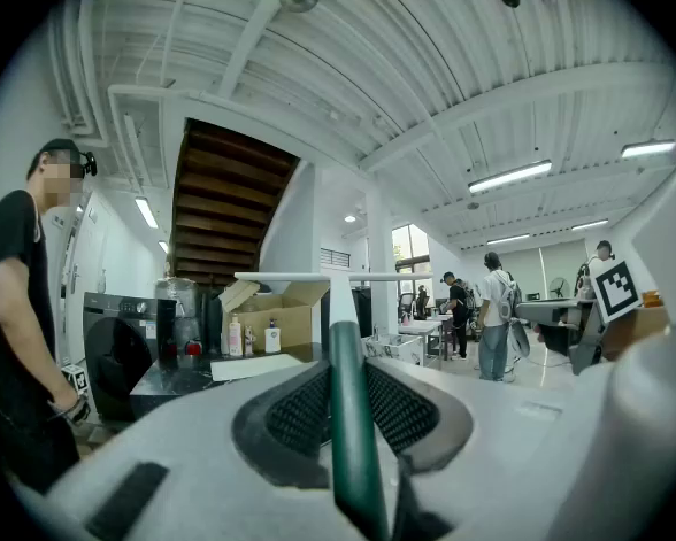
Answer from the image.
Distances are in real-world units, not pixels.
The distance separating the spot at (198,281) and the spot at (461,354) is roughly 4.63 m.
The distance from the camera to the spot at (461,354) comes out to 2.55 m.
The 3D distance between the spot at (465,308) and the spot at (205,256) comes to 4.26 m.
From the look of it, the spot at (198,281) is 2.29 m from the camera.
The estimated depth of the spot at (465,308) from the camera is 2.55 m.
